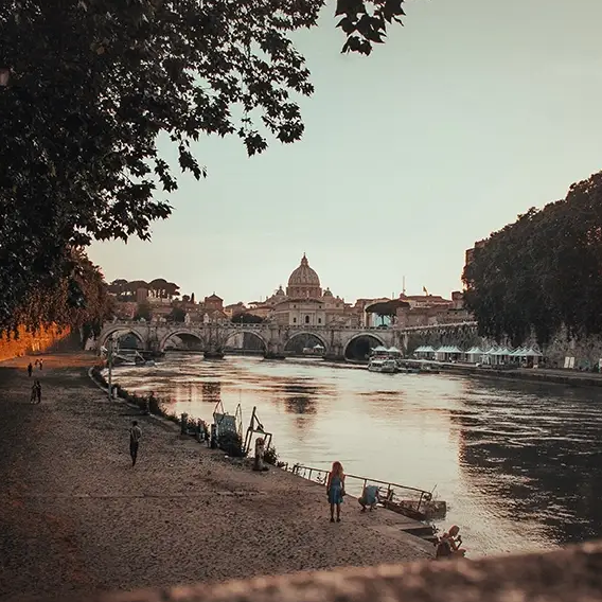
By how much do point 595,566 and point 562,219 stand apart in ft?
189

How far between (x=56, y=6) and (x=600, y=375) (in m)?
51.6

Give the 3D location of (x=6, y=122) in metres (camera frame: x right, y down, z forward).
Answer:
(-3.22, -1.95, 8.31)

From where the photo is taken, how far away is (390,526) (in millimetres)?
12442

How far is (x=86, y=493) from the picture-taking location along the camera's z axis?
13.4 metres

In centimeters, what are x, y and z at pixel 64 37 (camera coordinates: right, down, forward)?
(-251, -279, 805)

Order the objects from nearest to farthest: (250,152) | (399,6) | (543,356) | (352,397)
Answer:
(399,6) → (250,152) → (352,397) → (543,356)

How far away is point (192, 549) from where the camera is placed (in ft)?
33.0

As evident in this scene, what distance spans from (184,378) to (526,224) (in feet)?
106

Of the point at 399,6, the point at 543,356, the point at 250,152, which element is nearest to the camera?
the point at 399,6

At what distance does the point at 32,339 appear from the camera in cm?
6664

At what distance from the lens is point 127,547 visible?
9924 millimetres

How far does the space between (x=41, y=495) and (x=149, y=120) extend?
7.09 meters

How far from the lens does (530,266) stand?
59.5 metres

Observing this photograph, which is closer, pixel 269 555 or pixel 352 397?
pixel 269 555

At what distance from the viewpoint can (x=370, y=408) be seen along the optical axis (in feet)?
126

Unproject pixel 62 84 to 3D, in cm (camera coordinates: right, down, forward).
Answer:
(-264, -239, 838)

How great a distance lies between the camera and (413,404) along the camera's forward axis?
41411mm

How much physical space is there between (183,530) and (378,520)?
3.51 m

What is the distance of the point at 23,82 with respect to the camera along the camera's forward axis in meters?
7.97

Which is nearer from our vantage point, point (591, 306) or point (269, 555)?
point (269, 555)

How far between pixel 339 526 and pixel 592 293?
43.5 metres
